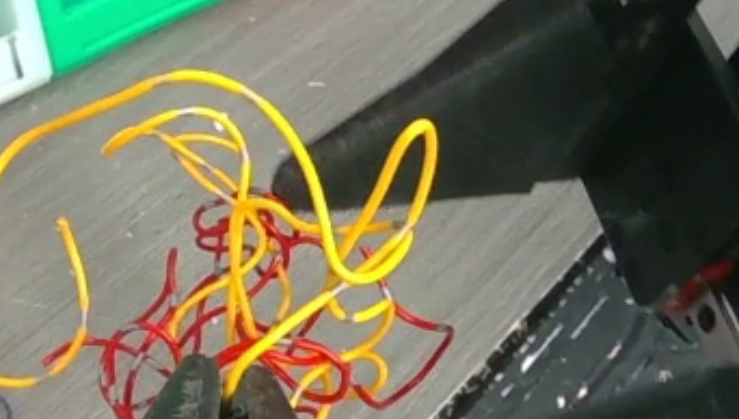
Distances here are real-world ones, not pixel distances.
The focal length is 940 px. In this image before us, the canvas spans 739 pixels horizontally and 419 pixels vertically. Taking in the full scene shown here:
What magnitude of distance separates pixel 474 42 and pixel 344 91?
34.9 centimetres

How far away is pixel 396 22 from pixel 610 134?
1.197 ft

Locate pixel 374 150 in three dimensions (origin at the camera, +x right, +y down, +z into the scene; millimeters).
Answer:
(0, -12, 199)

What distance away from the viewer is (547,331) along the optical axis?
548 mm

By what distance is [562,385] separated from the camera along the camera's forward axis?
0.54 meters

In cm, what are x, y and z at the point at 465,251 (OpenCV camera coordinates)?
(5.2, 2.4, 53.9)

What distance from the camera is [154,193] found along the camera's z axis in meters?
0.46

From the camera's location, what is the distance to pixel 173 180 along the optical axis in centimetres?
46.7

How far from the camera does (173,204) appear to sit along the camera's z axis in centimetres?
46.3

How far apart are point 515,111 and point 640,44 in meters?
0.03

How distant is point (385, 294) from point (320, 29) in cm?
16.4

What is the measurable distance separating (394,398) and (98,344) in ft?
0.52

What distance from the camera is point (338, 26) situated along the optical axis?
21.61 inches

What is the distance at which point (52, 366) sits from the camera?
1.338ft

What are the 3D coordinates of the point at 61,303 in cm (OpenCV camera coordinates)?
(-14.4, 4.4, 41.9)

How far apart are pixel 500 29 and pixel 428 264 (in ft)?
1.12

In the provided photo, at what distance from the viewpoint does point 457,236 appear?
1.769 feet

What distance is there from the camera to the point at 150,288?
0.44 meters
